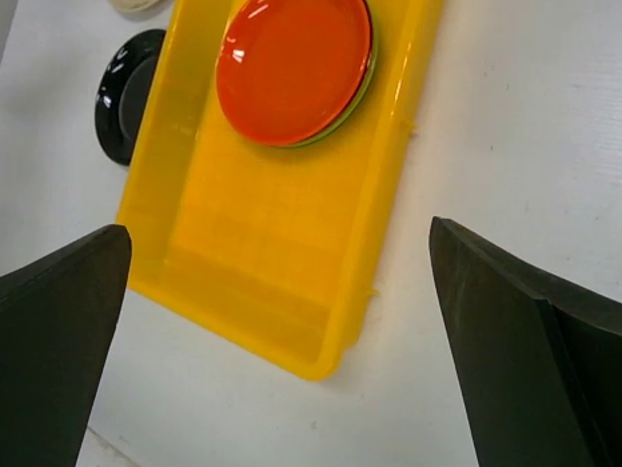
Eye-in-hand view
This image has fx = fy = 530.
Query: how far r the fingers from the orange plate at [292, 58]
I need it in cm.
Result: about 31.5 cm
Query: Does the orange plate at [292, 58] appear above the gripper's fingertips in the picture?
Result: yes
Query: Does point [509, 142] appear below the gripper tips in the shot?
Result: no
